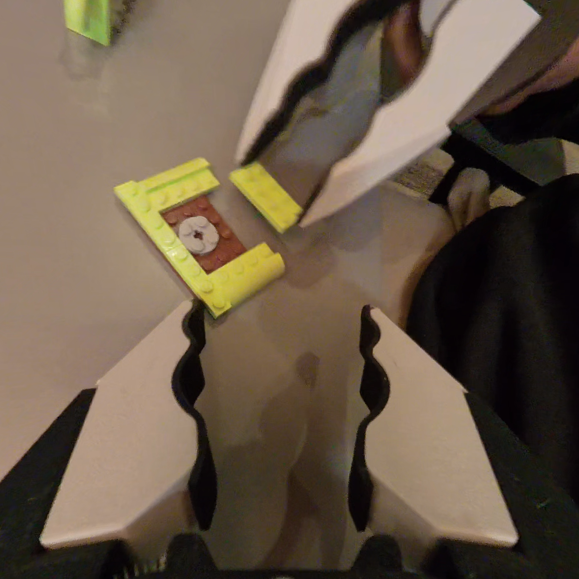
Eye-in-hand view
The small build at (198, 237) and the plate at (264, 198) are 32 millimeters apart.
Taking depth into account, the spot at pixel (398, 498) and the spot at pixel (555, 148) are 446 millimeters apart.
Comparing how far the spot at pixel (398, 498) and the spot at pixel (106, 276) are from the camera, the nearer is the spot at pixel (398, 498).
The Euclidean distance from the spot at pixel (8, 53) to the spot at pixel (339, 435) measures 206 millimeters.
The extra depth of the plate at (264, 198) over the spot at pixel (131, 468) is 100 millimeters.
From where the picture was taken, the small build at (198, 237) is about 162 millimeters away.
